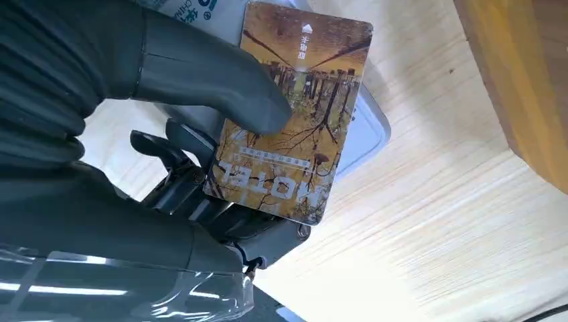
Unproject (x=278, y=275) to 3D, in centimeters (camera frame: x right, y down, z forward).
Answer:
(-0.6, 10.4, 26.9)

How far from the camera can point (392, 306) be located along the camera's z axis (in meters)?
0.29

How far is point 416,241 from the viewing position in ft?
0.81

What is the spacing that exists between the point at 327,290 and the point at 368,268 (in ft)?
0.15

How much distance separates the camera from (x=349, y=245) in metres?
0.25

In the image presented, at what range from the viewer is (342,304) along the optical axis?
288 mm

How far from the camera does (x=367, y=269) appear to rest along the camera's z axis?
0.864 feet

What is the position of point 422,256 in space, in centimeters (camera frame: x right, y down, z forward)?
(12.2, 8.3, 25.5)

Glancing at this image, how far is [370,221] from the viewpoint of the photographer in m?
0.24

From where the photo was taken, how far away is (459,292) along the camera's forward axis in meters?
0.28

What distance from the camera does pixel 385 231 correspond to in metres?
0.24

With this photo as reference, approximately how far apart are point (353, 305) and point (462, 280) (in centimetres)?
10.5

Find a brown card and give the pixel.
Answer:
(297, 114)
